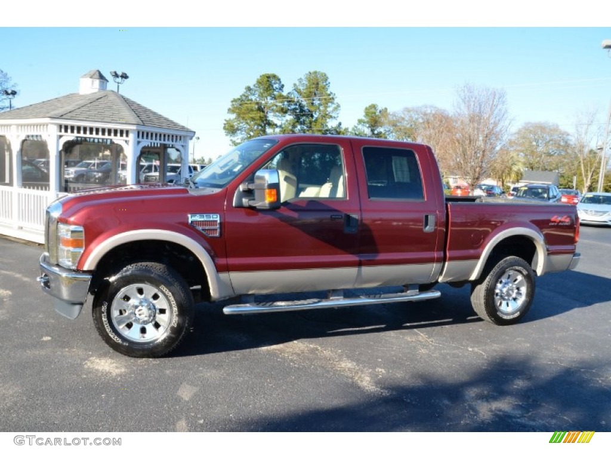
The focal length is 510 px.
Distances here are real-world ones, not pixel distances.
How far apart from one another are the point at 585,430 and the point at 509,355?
149cm

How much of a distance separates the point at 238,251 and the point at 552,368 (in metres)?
3.19

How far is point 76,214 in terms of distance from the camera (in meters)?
4.34

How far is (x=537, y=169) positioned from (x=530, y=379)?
268 ft

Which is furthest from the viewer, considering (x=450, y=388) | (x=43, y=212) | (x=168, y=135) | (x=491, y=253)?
(x=168, y=135)

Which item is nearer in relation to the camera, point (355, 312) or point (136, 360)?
point (136, 360)

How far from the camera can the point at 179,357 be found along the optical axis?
15.4 ft

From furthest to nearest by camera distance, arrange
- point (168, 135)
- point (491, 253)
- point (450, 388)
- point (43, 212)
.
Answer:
point (168, 135), point (43, 212), point (491, 253), point (450, 388)

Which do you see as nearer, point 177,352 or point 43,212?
point 177,352

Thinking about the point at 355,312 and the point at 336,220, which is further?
the point at 355,312

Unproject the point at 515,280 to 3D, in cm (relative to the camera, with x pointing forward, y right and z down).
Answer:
(620, 254, 61)

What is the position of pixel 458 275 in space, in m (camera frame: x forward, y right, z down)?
(5.81, 1.74, 0.52)

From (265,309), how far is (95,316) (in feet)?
4.98

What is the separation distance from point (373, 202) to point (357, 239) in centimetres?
43

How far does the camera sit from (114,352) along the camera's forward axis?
186 inches

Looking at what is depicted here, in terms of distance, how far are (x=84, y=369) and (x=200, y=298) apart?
47.5 inches

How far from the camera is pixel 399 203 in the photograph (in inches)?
213

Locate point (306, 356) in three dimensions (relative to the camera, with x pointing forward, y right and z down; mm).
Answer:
(4852, 14, 1203)

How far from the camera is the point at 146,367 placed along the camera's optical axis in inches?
175

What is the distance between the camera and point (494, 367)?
4.85 metres

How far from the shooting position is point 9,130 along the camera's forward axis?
39.3 ft

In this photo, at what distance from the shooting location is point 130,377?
4.20 m

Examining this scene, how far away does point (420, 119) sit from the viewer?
51.8 m
